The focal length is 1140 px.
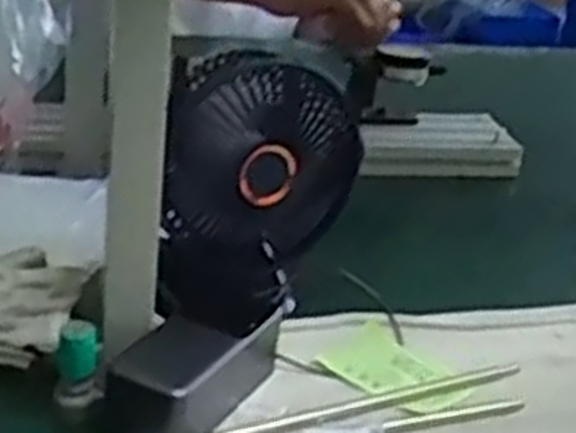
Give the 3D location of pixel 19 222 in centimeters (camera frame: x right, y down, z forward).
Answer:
(-20.0, 0.4, 84.6)

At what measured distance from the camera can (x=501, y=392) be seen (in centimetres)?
76.6

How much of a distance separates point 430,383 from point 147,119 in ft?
0.88

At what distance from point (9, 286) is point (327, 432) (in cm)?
25.8

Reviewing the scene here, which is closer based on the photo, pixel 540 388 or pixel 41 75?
pixel 540 388

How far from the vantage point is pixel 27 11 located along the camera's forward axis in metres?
1.04

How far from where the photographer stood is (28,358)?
0.72 meters

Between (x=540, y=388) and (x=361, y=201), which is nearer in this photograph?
(x=540, y=388)

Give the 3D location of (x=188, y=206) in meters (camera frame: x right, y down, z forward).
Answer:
(-0.071, -0.007, 0.808)

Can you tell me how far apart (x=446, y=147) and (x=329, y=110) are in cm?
39.9

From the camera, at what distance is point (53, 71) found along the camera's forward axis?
1075 millimetres

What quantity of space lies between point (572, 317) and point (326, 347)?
0.711ft

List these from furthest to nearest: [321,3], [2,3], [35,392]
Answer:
[321,3], [2,3], [35,392]

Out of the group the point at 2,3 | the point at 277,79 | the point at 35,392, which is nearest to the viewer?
the point at 35,392

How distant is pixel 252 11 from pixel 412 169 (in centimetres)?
33.2

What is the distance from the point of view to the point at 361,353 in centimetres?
77.5

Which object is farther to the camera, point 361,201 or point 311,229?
point 361,201

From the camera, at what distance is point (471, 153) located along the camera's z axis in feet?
3.81

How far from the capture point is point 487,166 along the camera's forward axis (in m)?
1.16

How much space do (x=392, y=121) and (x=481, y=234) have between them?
0.530 ft

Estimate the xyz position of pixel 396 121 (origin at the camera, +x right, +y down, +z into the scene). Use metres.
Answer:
(0.113, -0.099, 1.187)

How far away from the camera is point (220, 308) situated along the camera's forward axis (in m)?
0.79

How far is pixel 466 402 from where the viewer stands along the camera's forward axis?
0.75m
